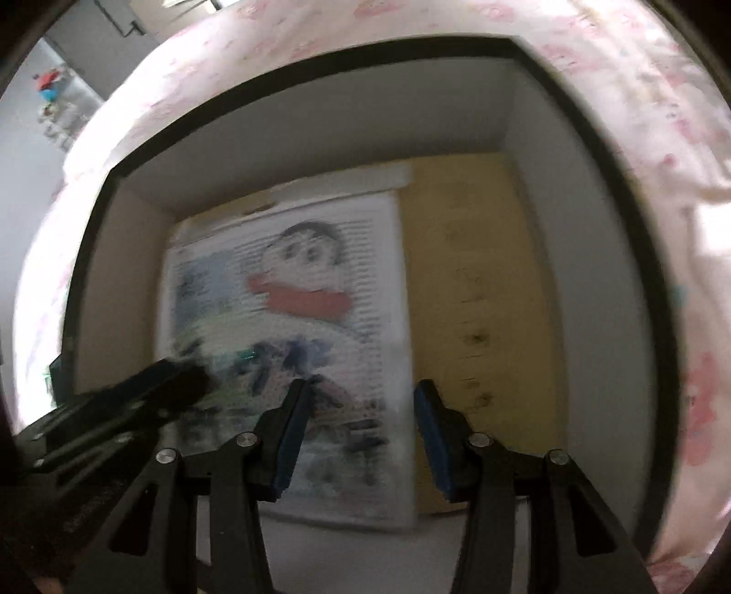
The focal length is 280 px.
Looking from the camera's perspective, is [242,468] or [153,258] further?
[153,258]

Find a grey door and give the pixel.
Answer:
(105, 41)

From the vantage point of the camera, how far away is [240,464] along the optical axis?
6.6 centimetres

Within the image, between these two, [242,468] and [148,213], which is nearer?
[242,468]

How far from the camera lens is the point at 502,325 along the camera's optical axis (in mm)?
136

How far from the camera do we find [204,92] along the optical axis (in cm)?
33.8

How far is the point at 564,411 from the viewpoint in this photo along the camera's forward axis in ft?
0.379

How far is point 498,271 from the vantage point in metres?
0.144

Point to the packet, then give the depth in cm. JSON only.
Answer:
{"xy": [292, 292], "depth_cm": 16.2}

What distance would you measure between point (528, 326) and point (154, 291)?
0.928 feet

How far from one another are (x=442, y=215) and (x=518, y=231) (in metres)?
0.049

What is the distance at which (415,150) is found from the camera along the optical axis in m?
0.176

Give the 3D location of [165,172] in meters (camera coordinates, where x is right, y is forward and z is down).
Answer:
(-0.161, 0.168, -0.111)

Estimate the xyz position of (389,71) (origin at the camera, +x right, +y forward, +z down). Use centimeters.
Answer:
(1.6, 12.0, -13.9)

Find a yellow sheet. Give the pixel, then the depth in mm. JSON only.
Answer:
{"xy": [475, 283], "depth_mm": 145}

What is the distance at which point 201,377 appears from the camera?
14.4 cm

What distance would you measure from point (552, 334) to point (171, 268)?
0.278 metres

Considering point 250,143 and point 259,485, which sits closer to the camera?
point 259,485

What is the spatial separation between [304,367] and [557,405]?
14.2 cm

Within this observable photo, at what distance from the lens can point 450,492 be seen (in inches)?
2.56
